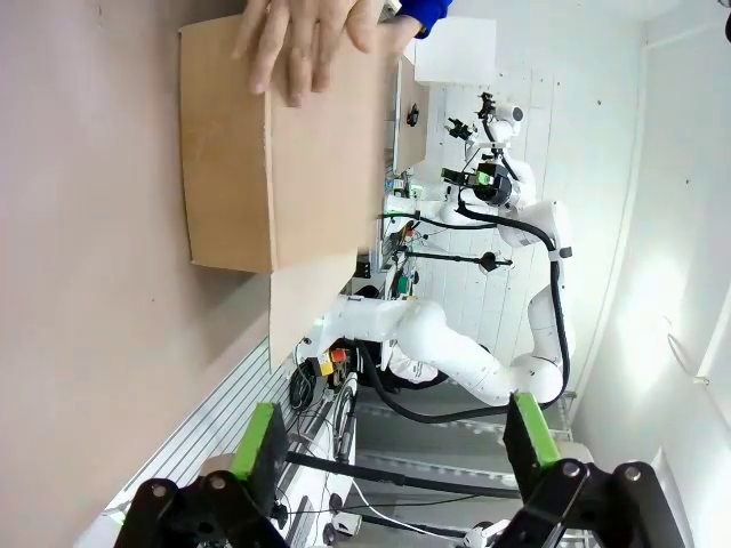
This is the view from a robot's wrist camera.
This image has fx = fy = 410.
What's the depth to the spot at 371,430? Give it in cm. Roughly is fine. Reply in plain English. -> From the viewpoint of this photo, the spot at 371,430 is 349 centimetres away.
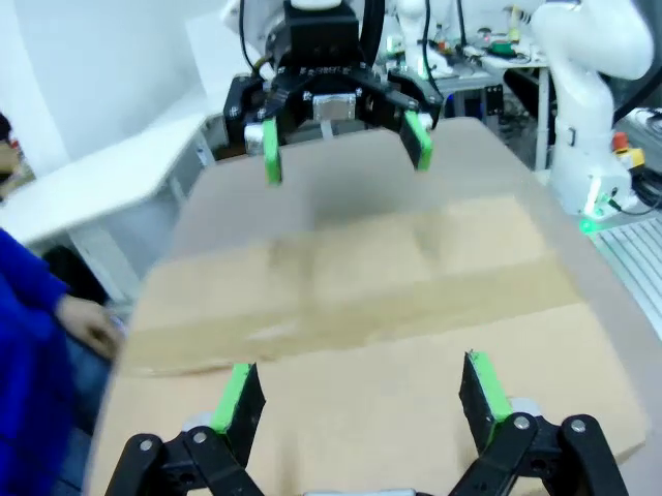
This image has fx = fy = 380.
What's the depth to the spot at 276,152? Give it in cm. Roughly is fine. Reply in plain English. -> From the viewpoint of this photo, the spot at 276,152 is 21 centimetres away.
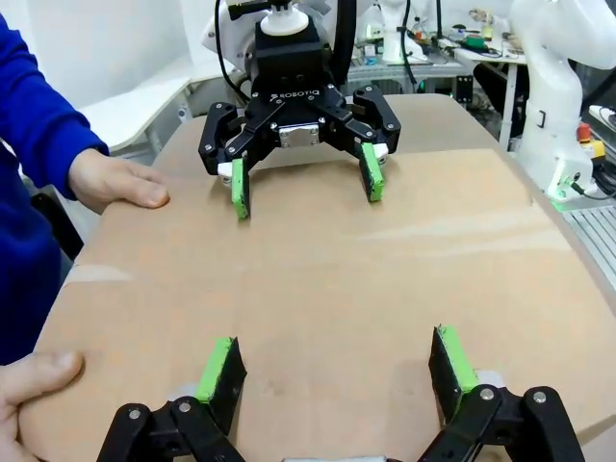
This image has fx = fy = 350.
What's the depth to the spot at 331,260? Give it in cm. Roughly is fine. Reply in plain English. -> From the viewpoint of this photo, the spot at 331,260 is 19 centimetres away.
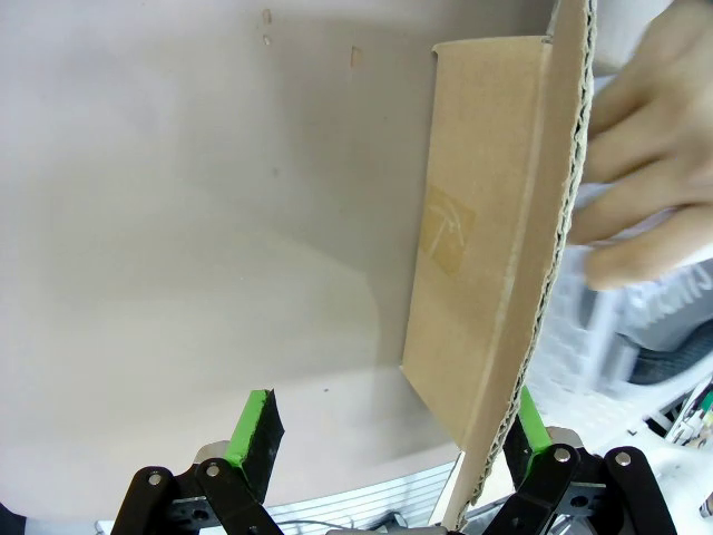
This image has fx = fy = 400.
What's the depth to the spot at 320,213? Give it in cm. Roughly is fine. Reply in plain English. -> From the viewpoint of this photo, the spot at 320,213 is 25 centimetres away.
